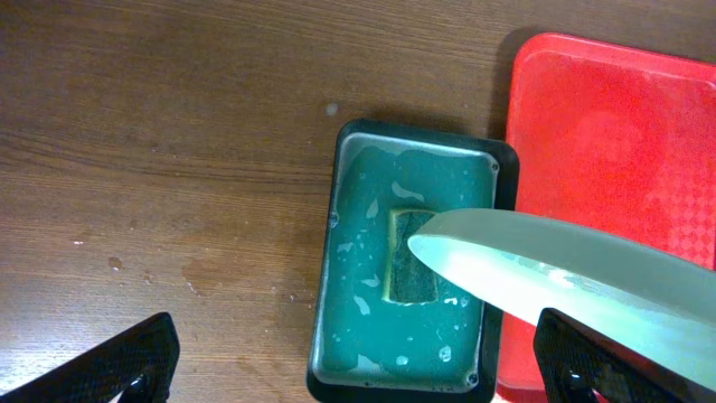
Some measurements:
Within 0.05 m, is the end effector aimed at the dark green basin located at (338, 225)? nope
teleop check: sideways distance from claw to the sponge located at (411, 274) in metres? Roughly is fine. right 0.05 m
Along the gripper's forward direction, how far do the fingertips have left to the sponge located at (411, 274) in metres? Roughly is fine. approx. 0.22 m
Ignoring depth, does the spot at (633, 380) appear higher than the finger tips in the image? nope
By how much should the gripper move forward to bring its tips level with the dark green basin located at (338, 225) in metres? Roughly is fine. approx. 0.26 m
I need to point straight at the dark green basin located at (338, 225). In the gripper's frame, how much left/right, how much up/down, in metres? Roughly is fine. left 0.02 m, then down 0.12 m
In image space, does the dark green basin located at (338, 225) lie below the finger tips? nope
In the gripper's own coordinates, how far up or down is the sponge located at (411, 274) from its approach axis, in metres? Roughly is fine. down 0.15 m
